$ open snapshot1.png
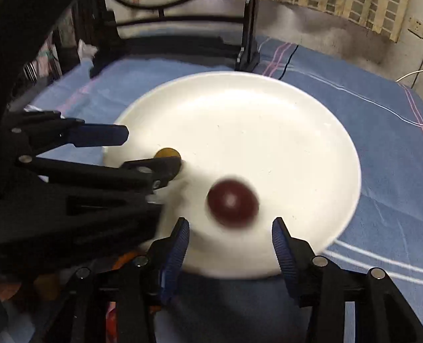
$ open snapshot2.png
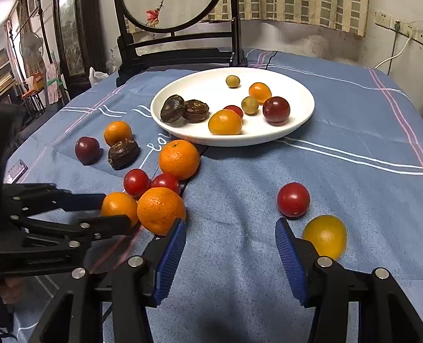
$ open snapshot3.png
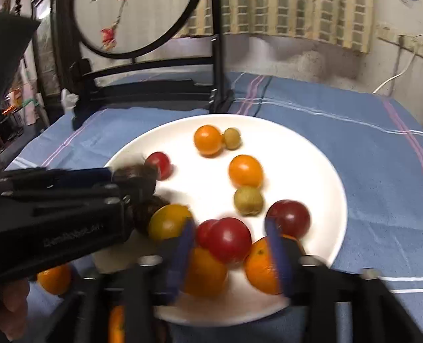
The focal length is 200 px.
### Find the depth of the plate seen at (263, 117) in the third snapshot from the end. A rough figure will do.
0.24 meters

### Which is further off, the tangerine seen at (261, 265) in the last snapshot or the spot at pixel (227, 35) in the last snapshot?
the spot at pixel (227, 35) in the last snapshot

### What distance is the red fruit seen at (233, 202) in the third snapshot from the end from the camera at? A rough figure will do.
0.14 meters

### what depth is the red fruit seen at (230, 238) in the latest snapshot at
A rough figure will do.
0.12 meters

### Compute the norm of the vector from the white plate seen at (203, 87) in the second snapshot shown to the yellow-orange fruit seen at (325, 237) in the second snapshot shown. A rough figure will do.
0.34 meters

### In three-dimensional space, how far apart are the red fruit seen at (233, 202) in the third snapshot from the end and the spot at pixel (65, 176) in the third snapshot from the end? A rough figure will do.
0.10 meters

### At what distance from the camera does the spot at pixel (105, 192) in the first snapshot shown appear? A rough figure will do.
0.07 meters

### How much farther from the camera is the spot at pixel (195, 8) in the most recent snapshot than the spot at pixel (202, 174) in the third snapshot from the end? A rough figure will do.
0.05 meters

